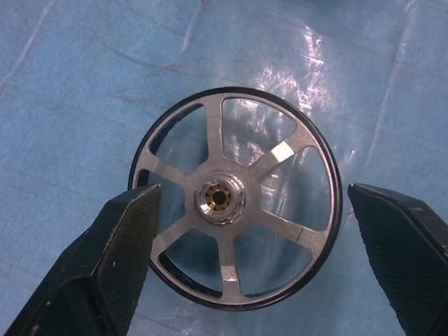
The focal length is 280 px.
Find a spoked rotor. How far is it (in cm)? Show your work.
Position in the image: (234, 203)
Opposite edges: (207, 90), (269, 304)
Size in the image = sqrt((269 - 207)^2 + (304 - 90)^2) = 223 px
True size ≈ 8.4 cm
Depth = focal length * true size / size in the image = 280 * 8.4 / 223 = 10.5 cm
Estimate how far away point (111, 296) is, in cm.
6.4
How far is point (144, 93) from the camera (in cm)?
13.5
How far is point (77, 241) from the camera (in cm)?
6.8
